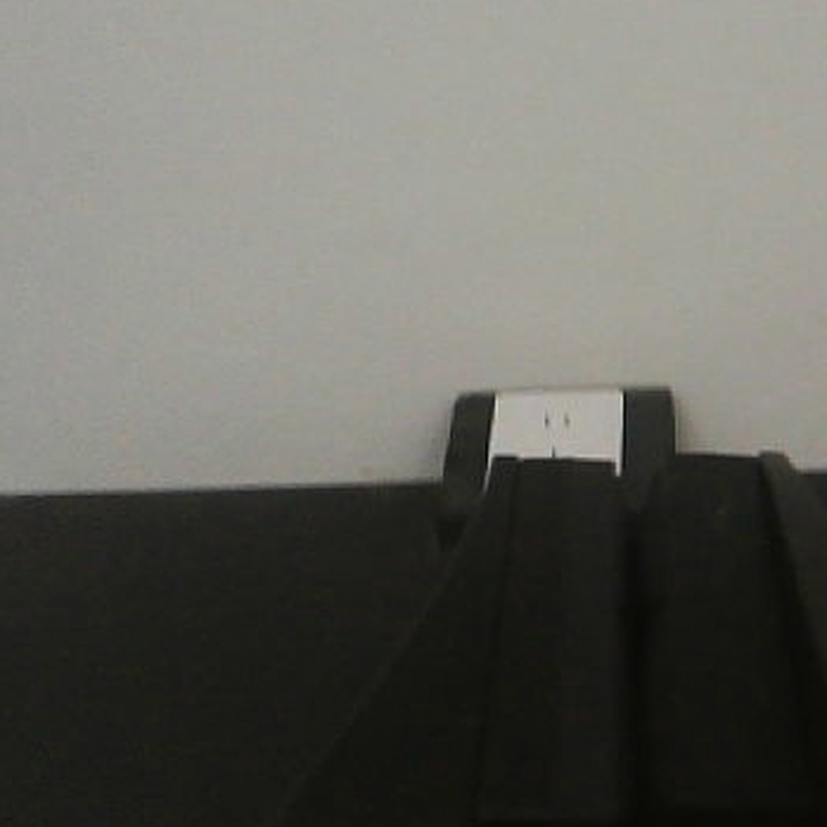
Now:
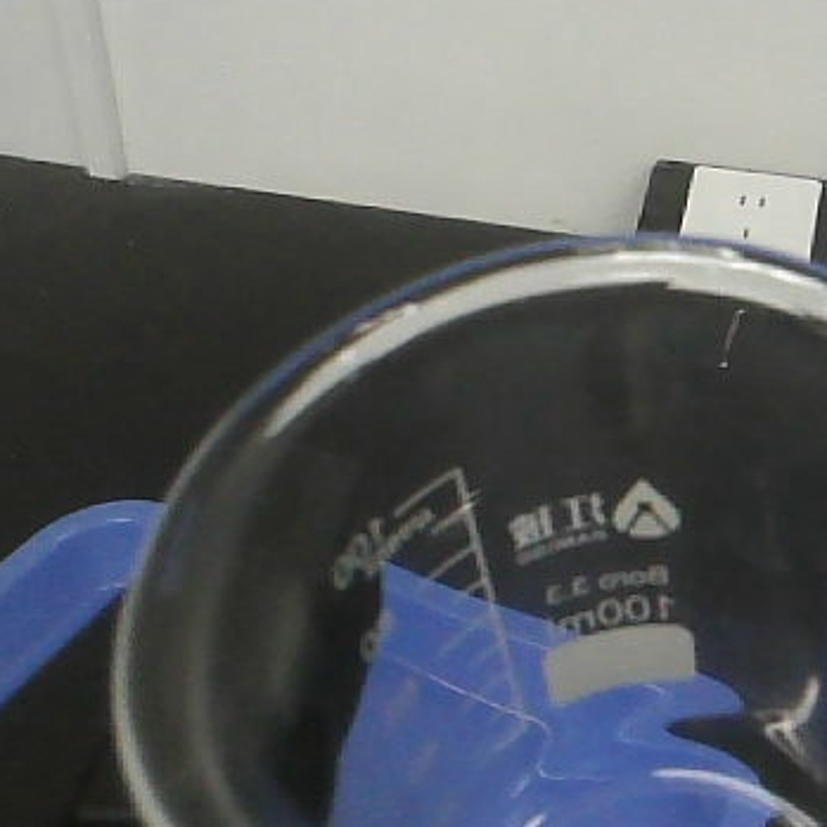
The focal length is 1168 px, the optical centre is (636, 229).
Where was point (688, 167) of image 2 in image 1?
[489, 396]
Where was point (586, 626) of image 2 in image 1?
out of view
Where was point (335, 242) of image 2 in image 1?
[124, 536]
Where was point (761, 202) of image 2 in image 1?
[566, 421]
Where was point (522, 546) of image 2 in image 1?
out of view
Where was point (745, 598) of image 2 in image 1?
out of view
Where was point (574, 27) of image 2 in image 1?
[354, 274]
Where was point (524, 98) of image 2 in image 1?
[314, 352]
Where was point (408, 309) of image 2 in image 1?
moved
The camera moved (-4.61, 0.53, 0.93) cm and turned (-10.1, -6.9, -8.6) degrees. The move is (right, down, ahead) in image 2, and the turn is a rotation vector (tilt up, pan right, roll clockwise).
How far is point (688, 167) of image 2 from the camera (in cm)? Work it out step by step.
Match in image 1: (489, 396)
Lens distortion: small
Corrected for the turn = (489, 396) rotated by (10.1, 6.9, 8.6) degrees = (623, 176)
Shift in x = 623 - 688 = -65 px
Pixels from centre = 623 - 636 = -13 px
Depth = (focal length * move right - pixels from centre * move ahead) / shift = (1168 * (-4.61) - (-13) * 0.93) / (-65) = (-5384.48 - (-12.09)) / (-65) = -5372.39 / (-65) = 82.7 cm
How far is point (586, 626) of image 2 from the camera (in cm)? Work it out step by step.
Match in image 1: out of view, so can't triangulate
Depth ≈ 11.9 cm
